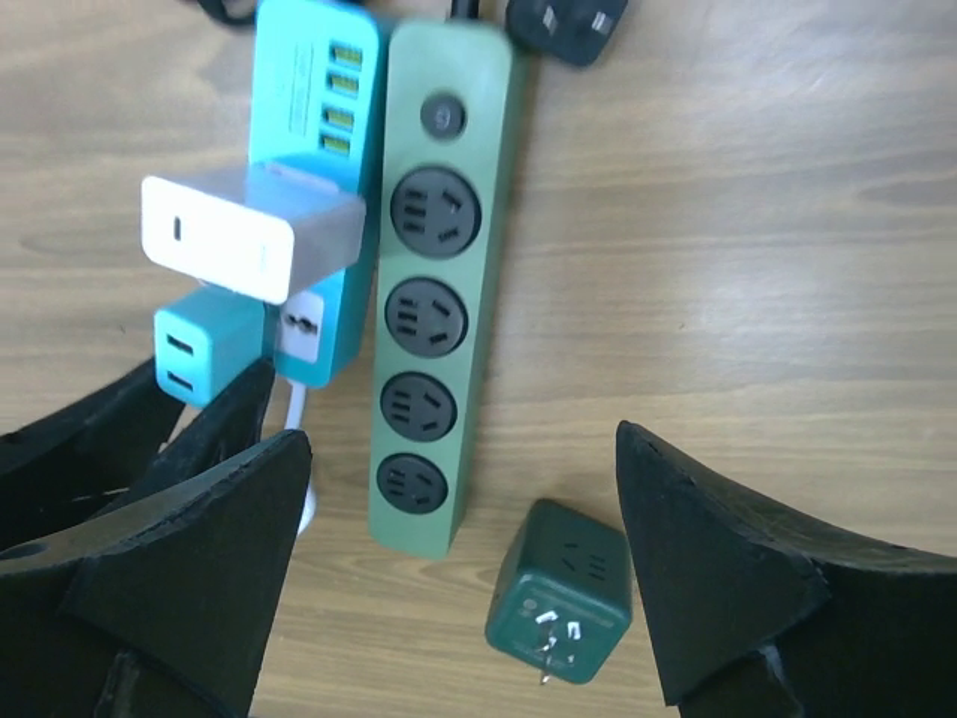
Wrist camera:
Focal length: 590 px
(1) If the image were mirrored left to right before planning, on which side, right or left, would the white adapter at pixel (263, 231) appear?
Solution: right
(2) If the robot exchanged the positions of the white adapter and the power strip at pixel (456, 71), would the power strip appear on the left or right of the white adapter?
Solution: left
